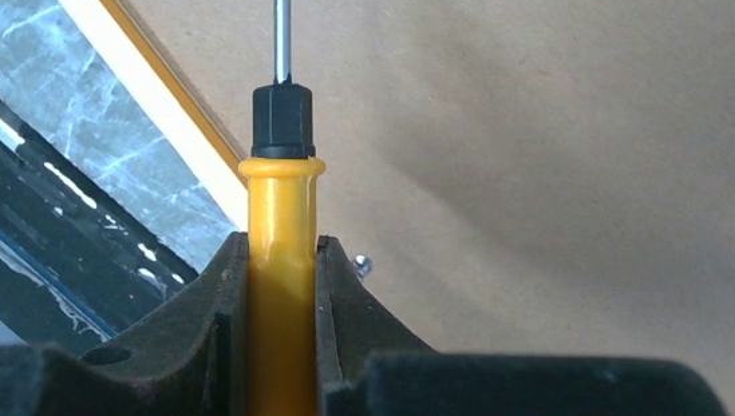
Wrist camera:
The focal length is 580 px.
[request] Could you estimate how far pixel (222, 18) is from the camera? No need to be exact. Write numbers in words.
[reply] Seven inches.
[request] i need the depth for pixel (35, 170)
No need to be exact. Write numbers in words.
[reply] Ten inches.
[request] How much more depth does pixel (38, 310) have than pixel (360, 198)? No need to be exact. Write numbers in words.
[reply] Four inches.
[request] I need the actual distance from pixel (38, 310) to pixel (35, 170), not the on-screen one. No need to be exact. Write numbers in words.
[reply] Three inches.
